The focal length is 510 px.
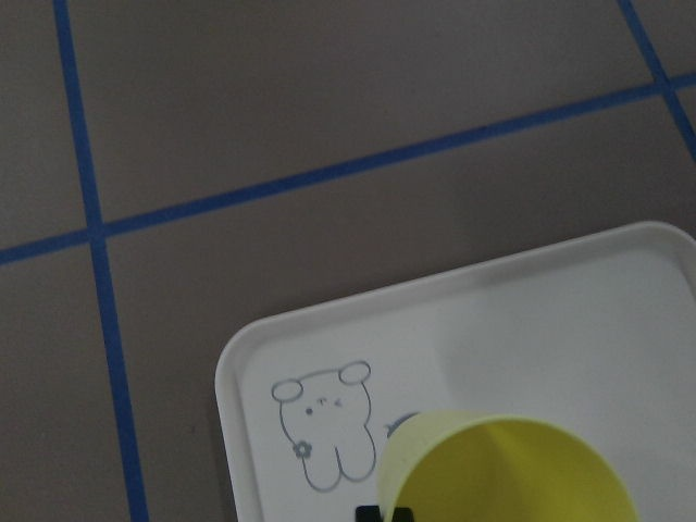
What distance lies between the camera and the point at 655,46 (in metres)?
0.36

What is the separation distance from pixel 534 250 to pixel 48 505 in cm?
32.1

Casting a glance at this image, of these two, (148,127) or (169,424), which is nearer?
(169,424)

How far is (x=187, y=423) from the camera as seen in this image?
29.7 cm

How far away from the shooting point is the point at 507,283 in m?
0.32

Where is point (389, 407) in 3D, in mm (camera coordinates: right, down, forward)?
(24, 84, 297)

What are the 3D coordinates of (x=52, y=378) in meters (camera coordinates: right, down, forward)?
(-0.178, 0.069, 0.304)

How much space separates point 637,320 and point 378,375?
0.16 meters

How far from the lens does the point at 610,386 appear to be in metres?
0.30

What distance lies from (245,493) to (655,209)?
0.31 m

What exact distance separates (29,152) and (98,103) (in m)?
0.06

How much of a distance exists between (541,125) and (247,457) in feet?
0.94

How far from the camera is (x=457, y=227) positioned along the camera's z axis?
0.33 m

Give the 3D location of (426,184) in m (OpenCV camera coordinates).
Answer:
(0.052, -0.053, 0.336)

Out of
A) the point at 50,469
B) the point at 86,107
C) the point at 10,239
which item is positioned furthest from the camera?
the point at 86,107

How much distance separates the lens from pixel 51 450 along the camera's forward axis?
0.29 m

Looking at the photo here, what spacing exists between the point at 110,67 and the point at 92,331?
188mm

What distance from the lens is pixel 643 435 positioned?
292 mm

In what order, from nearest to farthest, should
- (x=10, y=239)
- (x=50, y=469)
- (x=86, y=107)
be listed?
(x=50, y=469) → (x=10, y=239) → (x=86, y=107)

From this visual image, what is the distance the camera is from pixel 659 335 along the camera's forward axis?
1.009 feet

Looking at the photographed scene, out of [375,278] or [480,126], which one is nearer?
[375,278]

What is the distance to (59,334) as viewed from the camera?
0.31 m

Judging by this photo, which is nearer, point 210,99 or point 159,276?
point 159,276
